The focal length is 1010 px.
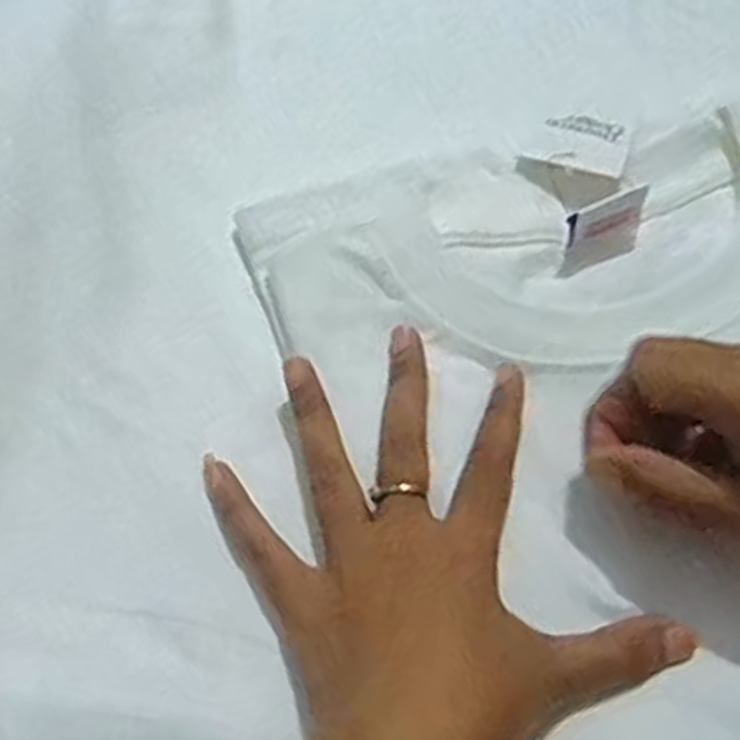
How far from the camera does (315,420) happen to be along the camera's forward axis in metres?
0.374

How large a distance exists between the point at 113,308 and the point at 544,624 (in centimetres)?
20.2

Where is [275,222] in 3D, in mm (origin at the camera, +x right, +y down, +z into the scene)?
(-39, -61, 424)

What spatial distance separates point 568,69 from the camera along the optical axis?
0.479m

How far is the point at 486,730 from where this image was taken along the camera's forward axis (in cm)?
29.1

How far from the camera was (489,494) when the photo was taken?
360 mm

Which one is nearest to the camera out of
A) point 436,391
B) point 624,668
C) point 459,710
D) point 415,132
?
point 459,710

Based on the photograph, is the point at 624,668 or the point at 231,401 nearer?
the point at 624,668

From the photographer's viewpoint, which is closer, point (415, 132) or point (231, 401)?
point (231, 401)

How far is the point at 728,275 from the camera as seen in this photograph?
1.378 feet

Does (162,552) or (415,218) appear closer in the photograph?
(162,552)

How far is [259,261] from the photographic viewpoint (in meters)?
0.415

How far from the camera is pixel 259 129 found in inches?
17.86

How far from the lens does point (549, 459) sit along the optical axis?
0.374 m

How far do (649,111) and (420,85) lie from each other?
0.105 metres

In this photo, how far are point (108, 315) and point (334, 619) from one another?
0.154 m

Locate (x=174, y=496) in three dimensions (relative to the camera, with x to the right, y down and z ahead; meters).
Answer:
(-0.071, 0.047, 0.369)

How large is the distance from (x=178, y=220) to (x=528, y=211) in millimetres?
145

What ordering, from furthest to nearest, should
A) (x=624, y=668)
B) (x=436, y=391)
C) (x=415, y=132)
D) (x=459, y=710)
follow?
(x=415, y=132) > (x=436, y=391) > (x=624, y=668) > (x=459, y=710)

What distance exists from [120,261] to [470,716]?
0.736 feet

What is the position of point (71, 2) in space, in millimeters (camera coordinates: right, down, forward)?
(-131, -161, 458)

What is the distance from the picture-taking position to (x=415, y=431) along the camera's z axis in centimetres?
37.3

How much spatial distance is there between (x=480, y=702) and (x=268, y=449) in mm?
133
